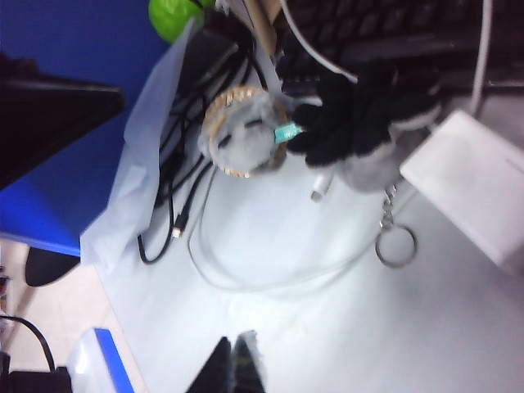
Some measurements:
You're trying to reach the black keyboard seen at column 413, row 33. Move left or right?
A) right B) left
A
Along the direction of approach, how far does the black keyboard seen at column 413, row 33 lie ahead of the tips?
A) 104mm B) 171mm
B
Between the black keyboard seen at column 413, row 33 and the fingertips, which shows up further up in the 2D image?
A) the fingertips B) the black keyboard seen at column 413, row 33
B
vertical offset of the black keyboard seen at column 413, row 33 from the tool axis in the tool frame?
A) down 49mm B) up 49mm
B
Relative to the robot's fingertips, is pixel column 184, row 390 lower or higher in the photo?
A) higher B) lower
B
